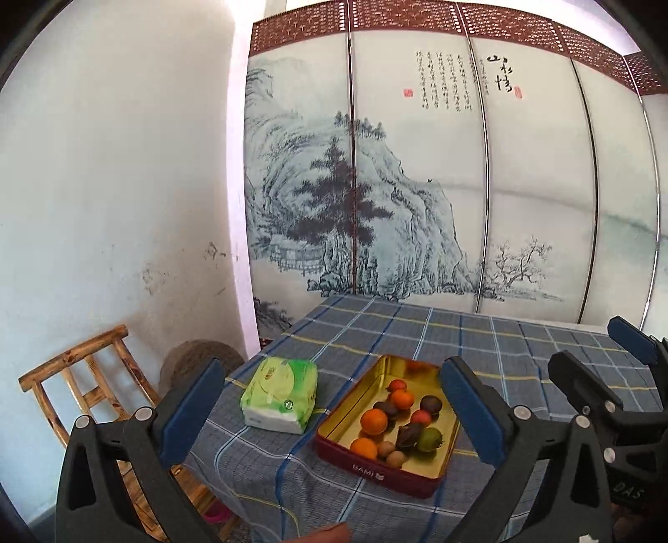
Give me the depth of the red tin @ 376,472. Answer in a sentence.
The distance from the camera to the red tin @ 376,472 is 249mm.
Give me the depth of the spot at pixel 216,343. Answer in a sentence.
The distance from the camera to the spot at pixel 216,343 is 1020mm.
Give me the depth of the green tissue pack @ 279,394. Answer in a sentence.
The distance from the camera to the green tissue pack @ 279,394 is 359mm.
Give me the depth of the spot at pixel 223,431. Answer in a sentence.
The distance from the camera to the spot at pixel 223,431 is 333mm.
Give me the depth of the fruits @ 407,436. Answer in a sentence.
The distance from the camera to the fruits @ 407,436 is 301mm.
Give me the depth of the worktop @ 522,346. Answer in a sentence.
The distance from the camera to the worktop @ 522,346 is 539mm.
Is the spot at pixel 330,459 further away from the camera than the spot at pixel 432,174?
no
camera to the spot at pixel 255,199 distance pls
Answer in a sentence.
The range from the camera to the spot at pixel 255,199 is 1040mm.
